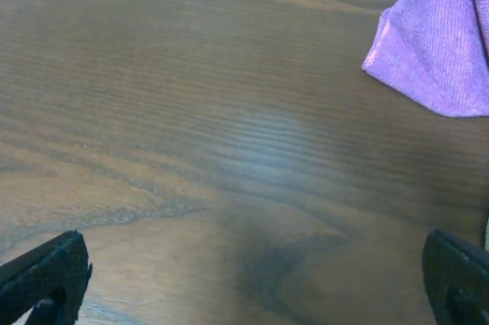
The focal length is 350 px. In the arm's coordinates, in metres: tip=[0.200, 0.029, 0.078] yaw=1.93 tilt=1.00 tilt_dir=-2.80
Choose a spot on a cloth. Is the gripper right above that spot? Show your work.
Cloth: at (484, 49)
Where the gripper would land: (243, 300)
Offset right in the image ≈ 0.141 m
Offset up in the image ≈ 0.133 m
Image right, in the arm's axes = (cos(yaw), sin(yaw)) = (cos(1.93), sin(1.93)) = (-0.352, 0.936)
Image up, in the arm's axes = (-sin(yaw), cos(yaw)) = (-0.936, -0.352)
Move = offset right · image right + offset up · image up = 0.141 · (-0.352, 0.936) + 0.133 · (-0.936, -0.352) = (-0.174, 0.085) m
Goal = tip + move = (0.200, 0.029) + (-0.174, 0.085) = (0.026, 0.114) m
Length of the move = √((-0.174)² + 0.085²) = 0.194 m
Lined up (within 0.02 m)? 0.194 ≥ 0.02, so no
